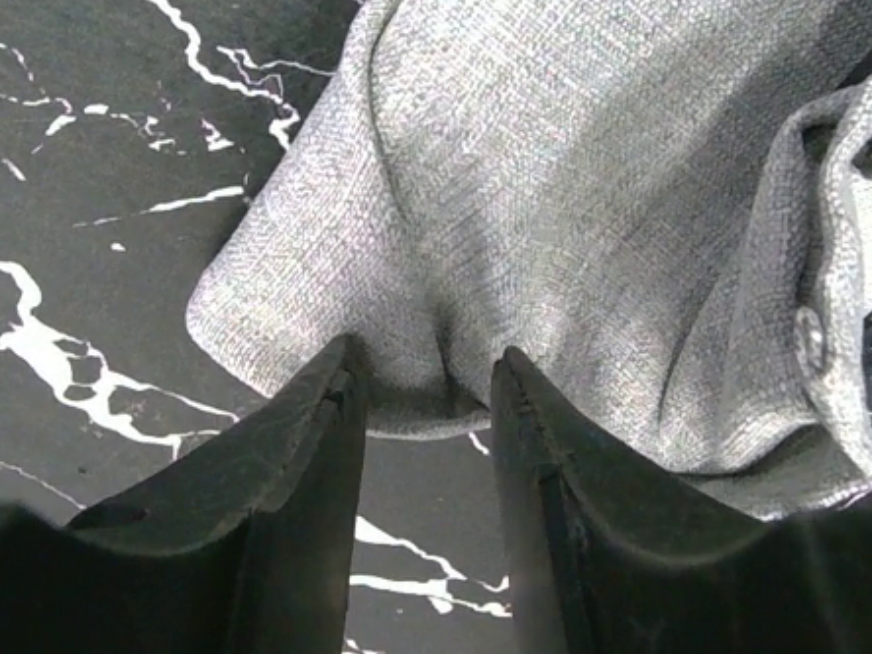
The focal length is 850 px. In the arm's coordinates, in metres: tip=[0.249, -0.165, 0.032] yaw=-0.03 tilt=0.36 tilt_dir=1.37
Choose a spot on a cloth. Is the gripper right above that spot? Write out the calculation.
Cloth: at (558, 191)
Going straight down, the gripper lands at: (420, 342)
Error right in the image ≈ 0.024 m
Error up in the image ≈ 0.029 m
Image right, in the arm's axes = (cos(yaw), sin(yaw)) = (cos(-0.03), sin(-0.03)) = (1.000, -0.030)
Image up, in the arm's axes = (-sin(yaw), cos(yaw)) = (0.030, 1.000)
Move = error right × image right + error up × image up = 0.024 × (1.000, -0.030) + 0.029 × (0.030, 1.000) = (0.025, 0.028) m
Target = tip + move = (0.249, -0.165) + (0.025, 0.028) = (0.274, -0.137) m
Distance to move = √(0.025² + 0.028²) = 0.038 m
Lined up (within 0.02 m)? 0.038 ≥ 0.02, so no
